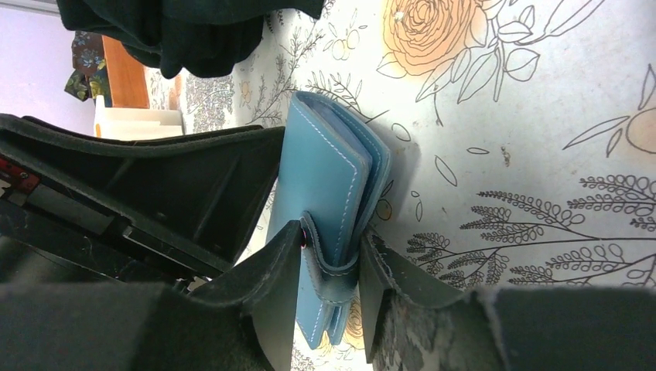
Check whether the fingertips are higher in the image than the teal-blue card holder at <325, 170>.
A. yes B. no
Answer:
B
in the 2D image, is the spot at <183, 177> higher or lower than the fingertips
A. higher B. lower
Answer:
A
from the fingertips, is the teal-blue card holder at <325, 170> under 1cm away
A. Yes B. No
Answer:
B
